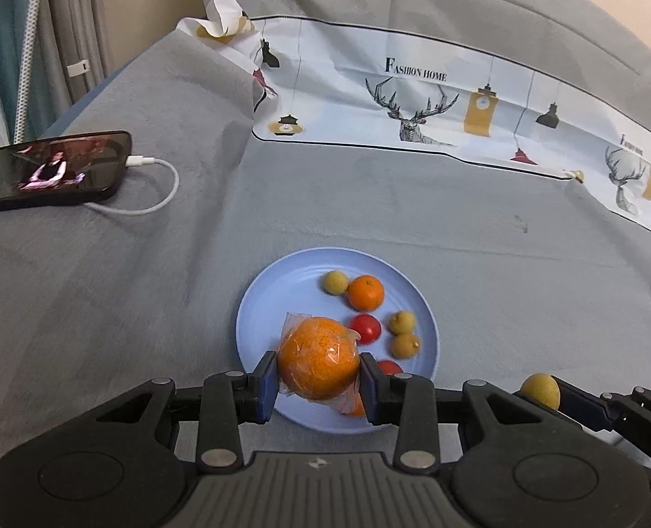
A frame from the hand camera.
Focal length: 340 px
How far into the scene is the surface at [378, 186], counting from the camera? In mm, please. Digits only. 491
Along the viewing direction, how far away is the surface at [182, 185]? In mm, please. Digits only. 298
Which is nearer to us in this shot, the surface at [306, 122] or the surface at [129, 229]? surface at [129, 229]
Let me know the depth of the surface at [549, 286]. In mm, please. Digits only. 422
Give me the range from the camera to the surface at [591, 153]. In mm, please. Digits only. 599
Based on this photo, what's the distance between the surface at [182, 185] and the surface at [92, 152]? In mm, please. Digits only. 100
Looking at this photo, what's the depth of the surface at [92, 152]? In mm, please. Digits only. 212
